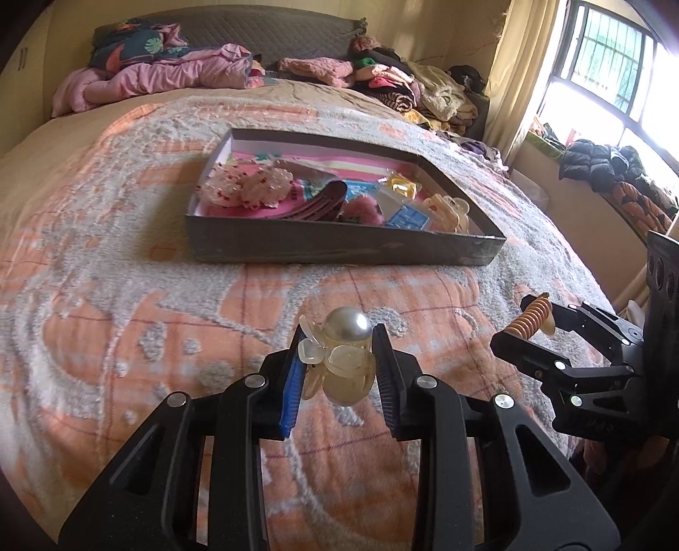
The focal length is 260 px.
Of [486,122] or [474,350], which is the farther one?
[486,122]

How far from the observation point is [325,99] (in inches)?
33.81

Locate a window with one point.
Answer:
[615, 68]

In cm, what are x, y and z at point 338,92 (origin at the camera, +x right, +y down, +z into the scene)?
(0.1, -93.5, 114.7)

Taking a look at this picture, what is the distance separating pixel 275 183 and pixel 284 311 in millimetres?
99

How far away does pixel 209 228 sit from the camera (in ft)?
0.512

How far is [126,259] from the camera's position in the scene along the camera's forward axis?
0.500 ft

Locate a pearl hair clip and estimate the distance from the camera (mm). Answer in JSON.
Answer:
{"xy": [345, 360], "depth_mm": 91}

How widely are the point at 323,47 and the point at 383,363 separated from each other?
2115mm

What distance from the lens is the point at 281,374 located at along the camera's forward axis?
0.077 m

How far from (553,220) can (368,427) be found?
1795mm

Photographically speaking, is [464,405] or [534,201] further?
[534,201]

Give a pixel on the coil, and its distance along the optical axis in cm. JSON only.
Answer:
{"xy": [528, 320], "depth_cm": 13.9}

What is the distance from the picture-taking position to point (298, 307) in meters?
0.167

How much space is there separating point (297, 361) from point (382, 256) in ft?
0.458

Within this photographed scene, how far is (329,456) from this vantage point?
10.8 cm

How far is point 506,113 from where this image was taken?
1.287m

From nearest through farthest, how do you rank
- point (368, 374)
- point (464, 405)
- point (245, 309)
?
point (464, 405), point (368, 374), point (245, 309)

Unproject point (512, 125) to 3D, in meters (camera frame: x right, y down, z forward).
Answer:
(1.181, -0.983, 1.279)

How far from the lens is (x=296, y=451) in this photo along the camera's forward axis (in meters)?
0.106
